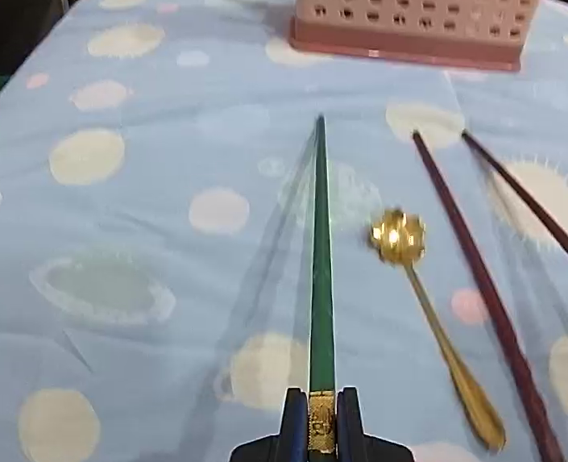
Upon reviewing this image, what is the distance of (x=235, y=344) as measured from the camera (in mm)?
196

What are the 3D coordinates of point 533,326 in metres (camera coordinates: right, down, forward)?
(0.114, 0.043, 0.204)

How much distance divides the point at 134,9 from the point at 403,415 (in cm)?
39.7

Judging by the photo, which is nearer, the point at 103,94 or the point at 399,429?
the point at 399,429

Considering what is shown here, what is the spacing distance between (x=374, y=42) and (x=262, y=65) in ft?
0.276

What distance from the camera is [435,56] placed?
0.346 m

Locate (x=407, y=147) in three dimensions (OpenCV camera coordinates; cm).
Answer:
(7.1, -4.9, 28.0)

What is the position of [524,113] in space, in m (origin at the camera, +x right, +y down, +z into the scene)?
(0.166, -0.086, 0.312)

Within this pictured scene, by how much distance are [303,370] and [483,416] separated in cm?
7.4

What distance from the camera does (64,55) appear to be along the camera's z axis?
0.348 m

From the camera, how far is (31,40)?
59.3 centimetres

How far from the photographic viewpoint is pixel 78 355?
0.619 ft

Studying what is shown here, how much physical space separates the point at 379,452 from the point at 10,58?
71.4cm

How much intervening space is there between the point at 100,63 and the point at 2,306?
207mm

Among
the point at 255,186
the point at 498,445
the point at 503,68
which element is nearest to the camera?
the point at 498,445

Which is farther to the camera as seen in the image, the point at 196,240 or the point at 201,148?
the point at 201,148

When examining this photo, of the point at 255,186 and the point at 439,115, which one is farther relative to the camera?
the point at 439,115

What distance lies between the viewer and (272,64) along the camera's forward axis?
336 mm

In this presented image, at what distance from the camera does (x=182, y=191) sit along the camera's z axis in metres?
0.250

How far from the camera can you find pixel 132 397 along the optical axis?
179 mm

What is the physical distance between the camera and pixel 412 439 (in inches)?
6.72

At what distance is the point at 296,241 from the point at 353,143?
8.1cm

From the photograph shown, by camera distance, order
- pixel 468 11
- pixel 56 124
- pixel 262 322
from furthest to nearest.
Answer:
pixel 468 11 → pixel 56 124 → pixel 262 322
